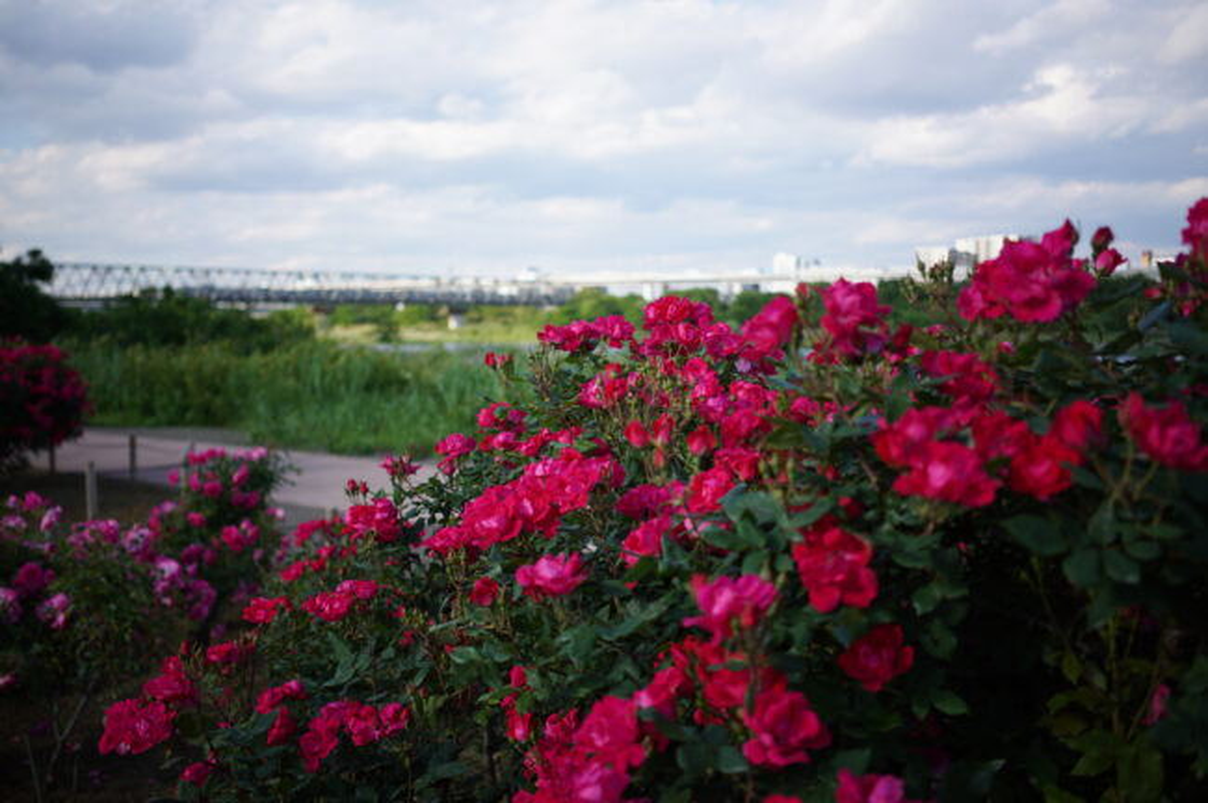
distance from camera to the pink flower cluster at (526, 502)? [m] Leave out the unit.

1.181

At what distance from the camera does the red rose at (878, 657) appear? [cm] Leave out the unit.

97.5

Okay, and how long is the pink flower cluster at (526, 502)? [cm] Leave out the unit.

22.4

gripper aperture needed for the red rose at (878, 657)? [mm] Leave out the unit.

64

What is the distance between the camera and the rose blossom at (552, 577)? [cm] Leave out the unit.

107.7

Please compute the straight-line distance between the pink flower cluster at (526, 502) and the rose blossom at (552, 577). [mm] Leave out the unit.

127

